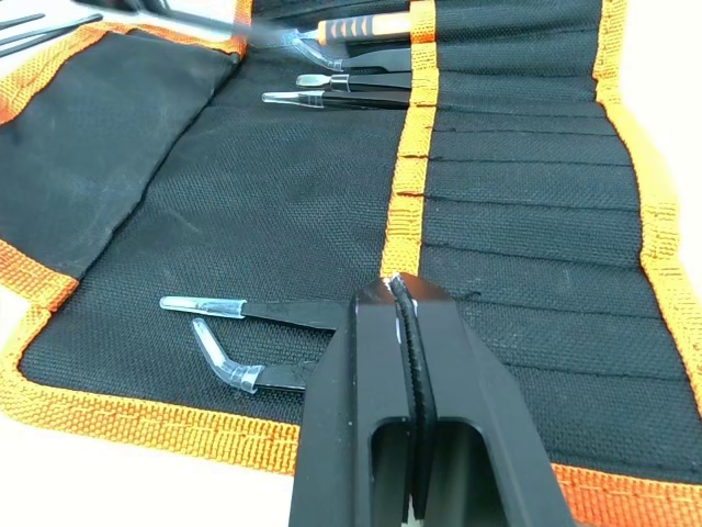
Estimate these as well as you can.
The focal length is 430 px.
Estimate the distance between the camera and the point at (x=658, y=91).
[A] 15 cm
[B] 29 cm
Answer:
[A]
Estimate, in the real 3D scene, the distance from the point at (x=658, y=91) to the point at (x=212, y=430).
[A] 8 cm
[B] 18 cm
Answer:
[B]
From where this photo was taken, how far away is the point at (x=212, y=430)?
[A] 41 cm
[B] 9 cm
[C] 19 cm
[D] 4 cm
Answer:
[B]
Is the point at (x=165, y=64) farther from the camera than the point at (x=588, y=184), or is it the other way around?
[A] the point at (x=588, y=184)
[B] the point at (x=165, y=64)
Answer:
[B]
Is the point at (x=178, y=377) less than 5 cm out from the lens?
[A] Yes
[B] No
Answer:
[B]
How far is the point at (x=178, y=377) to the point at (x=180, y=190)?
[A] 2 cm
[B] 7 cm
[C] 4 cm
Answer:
[B]
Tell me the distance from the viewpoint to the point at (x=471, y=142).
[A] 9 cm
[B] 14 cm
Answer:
[B]
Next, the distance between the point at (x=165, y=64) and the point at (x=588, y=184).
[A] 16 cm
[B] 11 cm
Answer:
[A]
